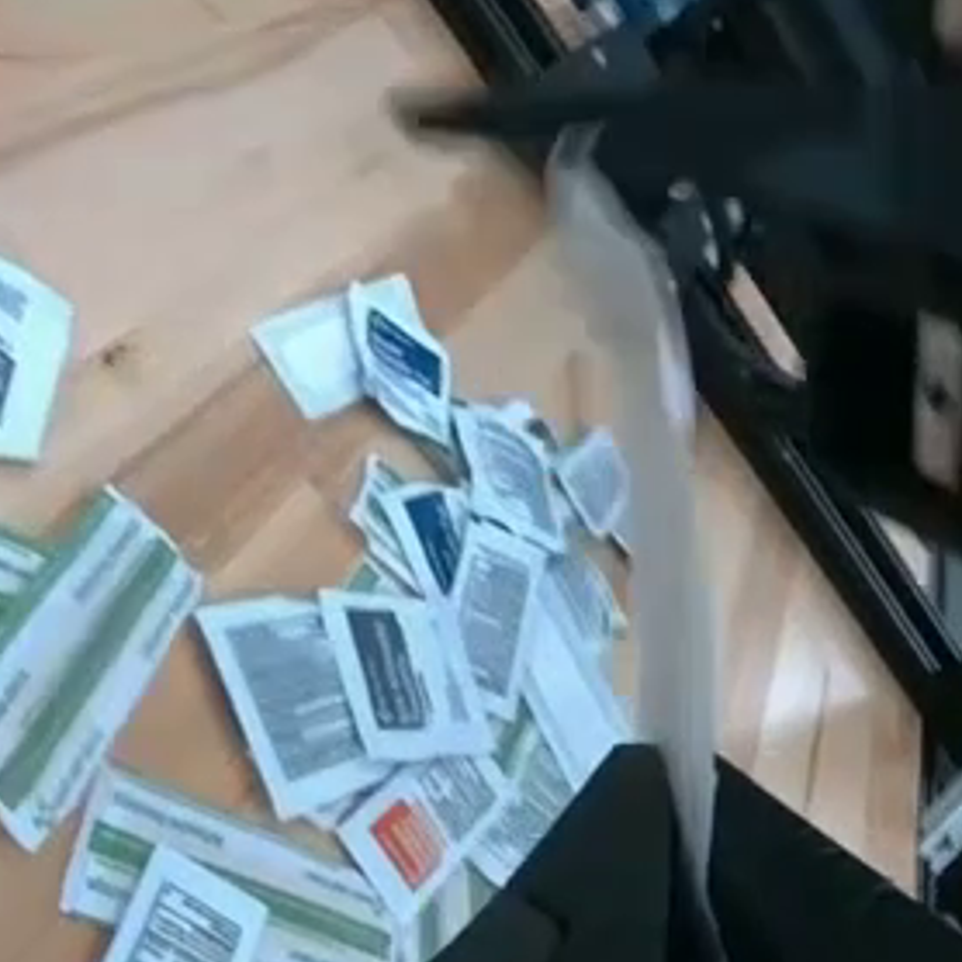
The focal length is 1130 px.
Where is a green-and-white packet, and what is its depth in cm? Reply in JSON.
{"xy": [22, 724], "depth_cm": 23.3}
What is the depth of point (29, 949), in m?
0.218
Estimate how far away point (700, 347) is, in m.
0.590
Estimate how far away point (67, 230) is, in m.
0.297
